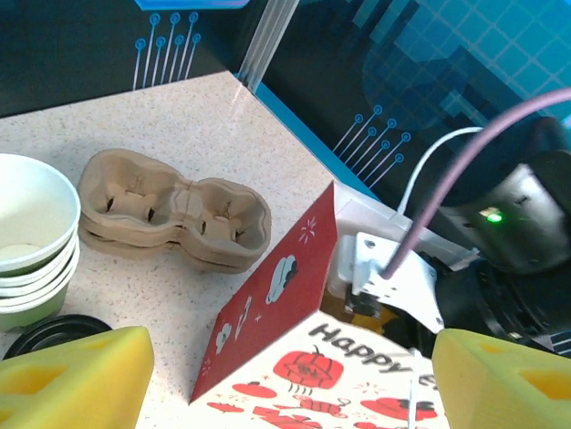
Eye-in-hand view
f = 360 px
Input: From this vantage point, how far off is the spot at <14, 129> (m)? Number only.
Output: 0.459
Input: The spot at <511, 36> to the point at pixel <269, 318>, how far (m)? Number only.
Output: 0.535
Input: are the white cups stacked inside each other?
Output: yes, they're stacked
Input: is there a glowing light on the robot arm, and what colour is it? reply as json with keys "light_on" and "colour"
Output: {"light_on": true, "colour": "green"}
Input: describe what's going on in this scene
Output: a robot arm with a black and white gripper is reaching into an open red and white box with cartoon drawings and the word happy on it. the box sits on a speckled light countertop along with brown cardboard cup carriers, a stack of white cups and a black round lid. yellow gripper fingers show at the bottom corners, and the background is dark with blue line patterns.
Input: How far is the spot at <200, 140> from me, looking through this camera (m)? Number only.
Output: 0.599
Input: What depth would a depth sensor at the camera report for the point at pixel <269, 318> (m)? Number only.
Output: 0.245
